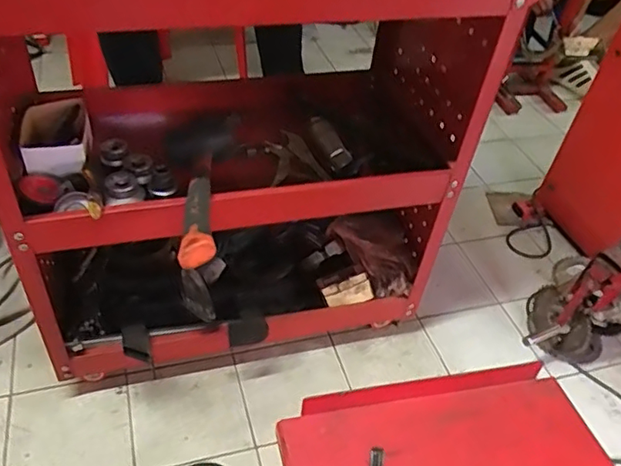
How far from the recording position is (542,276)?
131.1 centimetres

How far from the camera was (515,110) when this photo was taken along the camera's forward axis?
1.875 meters

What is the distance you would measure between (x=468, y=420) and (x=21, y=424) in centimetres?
73.9

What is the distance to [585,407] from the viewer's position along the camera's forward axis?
3.435 feet

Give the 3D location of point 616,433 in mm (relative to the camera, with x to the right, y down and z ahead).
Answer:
(553, 364, 1007)

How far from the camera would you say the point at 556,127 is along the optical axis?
6.108 feet

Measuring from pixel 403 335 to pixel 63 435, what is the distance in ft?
2.167

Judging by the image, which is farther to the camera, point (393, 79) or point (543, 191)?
point (543, 191)

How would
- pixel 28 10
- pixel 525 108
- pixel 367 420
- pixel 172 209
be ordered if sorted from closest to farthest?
pixel 28 10
pixel 367 420
pixel 172 209
pixel 525 108

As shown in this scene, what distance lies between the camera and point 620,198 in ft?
4.144

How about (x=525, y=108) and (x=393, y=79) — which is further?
(x=525, y=108)

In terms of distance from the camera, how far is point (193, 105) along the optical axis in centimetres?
106.5

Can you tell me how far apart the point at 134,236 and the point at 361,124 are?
1.701ft

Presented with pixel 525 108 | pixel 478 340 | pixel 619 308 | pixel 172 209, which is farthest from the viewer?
pixel 525 108

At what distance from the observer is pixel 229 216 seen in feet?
2.574

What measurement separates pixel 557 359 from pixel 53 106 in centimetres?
104.7

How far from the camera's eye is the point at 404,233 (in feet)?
3.503

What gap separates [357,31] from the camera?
2215 mm

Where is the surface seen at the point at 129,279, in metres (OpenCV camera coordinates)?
(-0.341, 0.089, 1.023)

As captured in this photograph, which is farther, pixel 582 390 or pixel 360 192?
pixel 582 390

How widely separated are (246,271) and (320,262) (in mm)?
159

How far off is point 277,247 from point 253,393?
0.966ft

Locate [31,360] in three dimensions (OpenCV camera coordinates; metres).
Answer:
(-0.520, 0.237, 1.004)
